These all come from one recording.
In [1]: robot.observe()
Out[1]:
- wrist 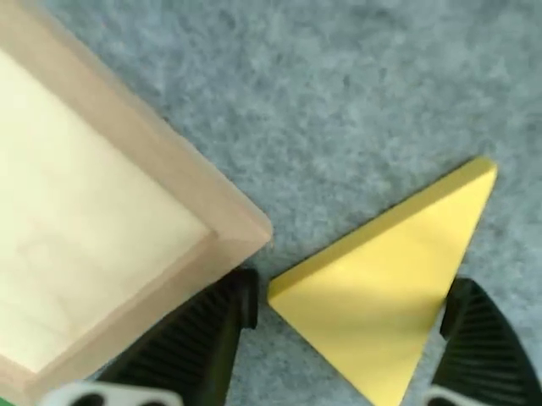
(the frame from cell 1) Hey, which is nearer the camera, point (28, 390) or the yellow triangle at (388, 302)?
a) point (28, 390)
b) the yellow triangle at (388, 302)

b) the yellow triangle at (388, 302)

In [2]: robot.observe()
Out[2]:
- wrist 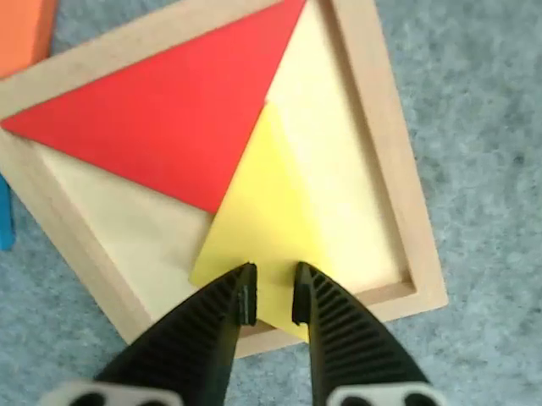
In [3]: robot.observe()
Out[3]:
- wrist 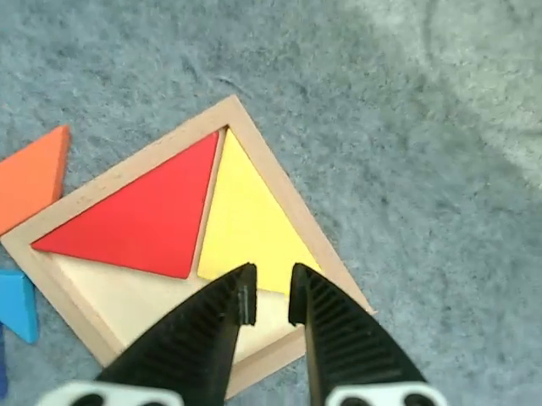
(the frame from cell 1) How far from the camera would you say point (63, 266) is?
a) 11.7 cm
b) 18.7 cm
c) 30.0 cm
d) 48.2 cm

a) 11.7 cm

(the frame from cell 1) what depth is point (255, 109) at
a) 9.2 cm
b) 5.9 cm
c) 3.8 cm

a) 9.2 cm

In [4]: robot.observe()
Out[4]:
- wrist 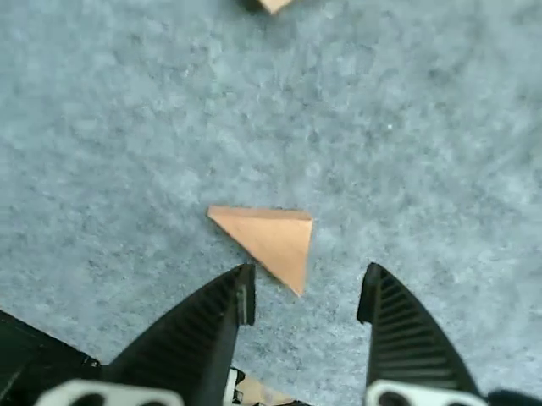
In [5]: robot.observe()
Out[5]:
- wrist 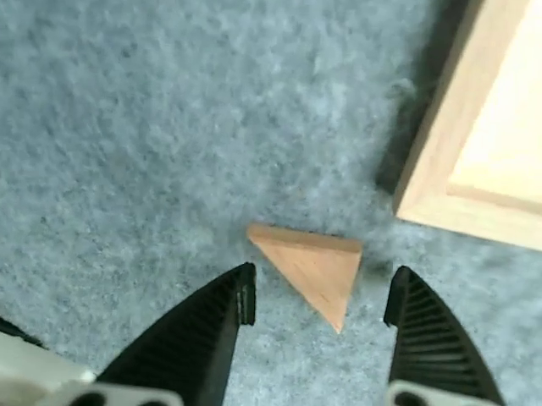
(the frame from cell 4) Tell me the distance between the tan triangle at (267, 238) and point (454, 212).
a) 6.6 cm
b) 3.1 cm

a) 6.6 cm

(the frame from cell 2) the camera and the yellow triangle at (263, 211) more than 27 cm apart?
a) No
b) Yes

a) No

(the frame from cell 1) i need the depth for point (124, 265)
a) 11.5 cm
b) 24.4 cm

a) 11.5 cm

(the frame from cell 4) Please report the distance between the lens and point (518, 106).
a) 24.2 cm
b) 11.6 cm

b) 11.6 cm

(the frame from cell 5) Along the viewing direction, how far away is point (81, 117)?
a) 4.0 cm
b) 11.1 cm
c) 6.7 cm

b) 11.1 cm

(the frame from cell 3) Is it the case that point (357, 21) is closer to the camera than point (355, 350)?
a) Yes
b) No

b) No

